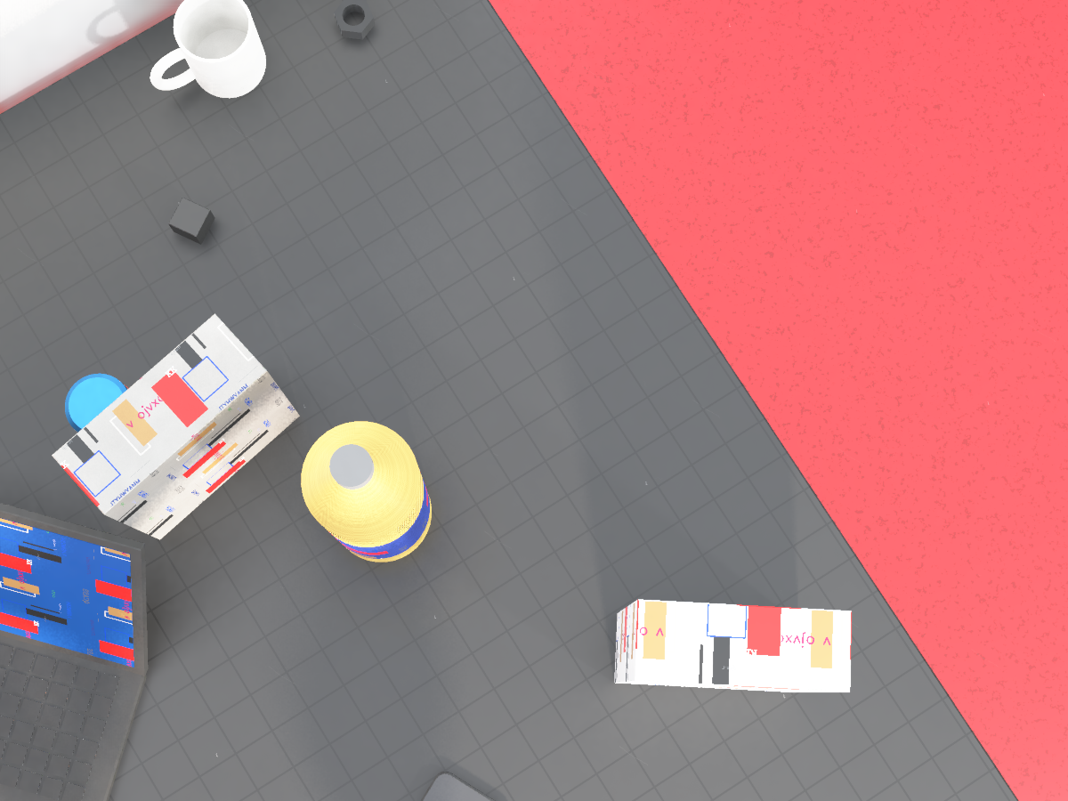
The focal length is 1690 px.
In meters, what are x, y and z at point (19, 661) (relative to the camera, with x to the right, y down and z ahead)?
(-0.441, 0.224, 1.445)

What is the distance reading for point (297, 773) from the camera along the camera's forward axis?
144.6 cm

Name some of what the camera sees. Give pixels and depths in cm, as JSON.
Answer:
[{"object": "mug", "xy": [213, 41], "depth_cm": 155.3}, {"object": "bottle", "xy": [367, 490], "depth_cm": 120.5}]

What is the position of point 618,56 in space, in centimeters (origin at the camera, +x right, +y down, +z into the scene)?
(12.5, -51.2, 251.4)

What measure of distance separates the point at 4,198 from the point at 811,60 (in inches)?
54.06

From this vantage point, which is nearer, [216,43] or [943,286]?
[216,43]

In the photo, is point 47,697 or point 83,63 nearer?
point 47,697

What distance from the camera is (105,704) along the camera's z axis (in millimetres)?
1441

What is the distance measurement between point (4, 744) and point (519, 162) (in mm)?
680

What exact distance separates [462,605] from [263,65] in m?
0.524

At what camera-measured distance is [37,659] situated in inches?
56.93

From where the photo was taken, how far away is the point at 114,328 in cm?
151.0

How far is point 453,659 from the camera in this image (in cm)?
146.5

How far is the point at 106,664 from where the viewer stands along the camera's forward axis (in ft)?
4.744

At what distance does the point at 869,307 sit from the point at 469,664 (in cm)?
118.8

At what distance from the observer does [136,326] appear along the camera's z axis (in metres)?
1.510

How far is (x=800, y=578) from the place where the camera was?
1483 mm
